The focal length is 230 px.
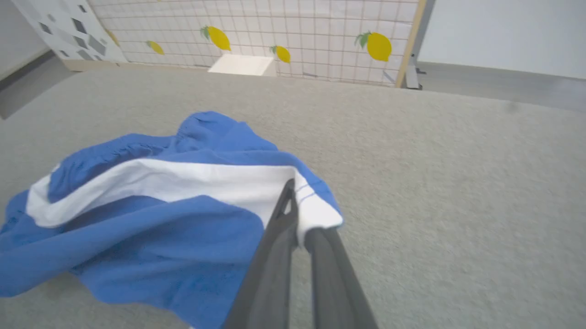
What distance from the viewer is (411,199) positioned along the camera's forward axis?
0.664 ft

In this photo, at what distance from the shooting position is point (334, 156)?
0.241 meters

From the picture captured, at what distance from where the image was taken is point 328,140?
10.20 inches

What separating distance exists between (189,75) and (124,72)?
15.5 cm

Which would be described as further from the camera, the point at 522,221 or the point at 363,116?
the point at 363,116

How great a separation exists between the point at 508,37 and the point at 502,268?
924 mm

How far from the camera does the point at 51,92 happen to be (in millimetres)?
421

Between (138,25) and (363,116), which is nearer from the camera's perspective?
(363,116)

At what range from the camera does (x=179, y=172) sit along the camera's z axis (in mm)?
147

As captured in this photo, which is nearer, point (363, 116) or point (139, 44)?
point (363, 116)

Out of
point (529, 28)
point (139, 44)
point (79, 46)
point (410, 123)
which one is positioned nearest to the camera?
point (410, 123)

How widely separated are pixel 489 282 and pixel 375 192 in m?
0.102

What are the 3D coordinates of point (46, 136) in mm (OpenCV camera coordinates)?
(-363, -40, 316)

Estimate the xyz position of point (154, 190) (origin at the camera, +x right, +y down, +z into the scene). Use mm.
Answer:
(-99, 19, 160)

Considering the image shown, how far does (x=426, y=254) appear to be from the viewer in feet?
0.567

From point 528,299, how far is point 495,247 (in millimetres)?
38

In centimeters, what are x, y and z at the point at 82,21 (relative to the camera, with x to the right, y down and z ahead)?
(-96.0, -65.1, 97.5)

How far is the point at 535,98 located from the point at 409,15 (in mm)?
642

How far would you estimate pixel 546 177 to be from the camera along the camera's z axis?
0.207 metres

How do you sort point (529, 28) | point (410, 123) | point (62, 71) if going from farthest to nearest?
point (62, 71)
point (529, 28)
point (410, 123)

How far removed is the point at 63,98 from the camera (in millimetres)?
387

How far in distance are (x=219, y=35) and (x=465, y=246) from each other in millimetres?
970

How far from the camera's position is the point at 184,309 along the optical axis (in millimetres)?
153
